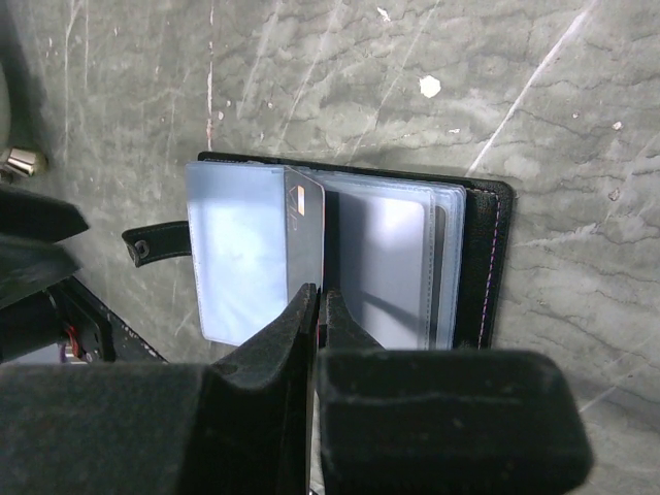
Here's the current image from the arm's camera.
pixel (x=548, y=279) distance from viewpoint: 126 millimeters
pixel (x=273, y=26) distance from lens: 166 millimeters
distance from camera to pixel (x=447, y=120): 133 millimeters
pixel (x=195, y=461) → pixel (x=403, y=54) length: 136 millimeters
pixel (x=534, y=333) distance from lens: 132 millimeters
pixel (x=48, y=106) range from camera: 329 millimeters
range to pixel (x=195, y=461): 33 millimeters
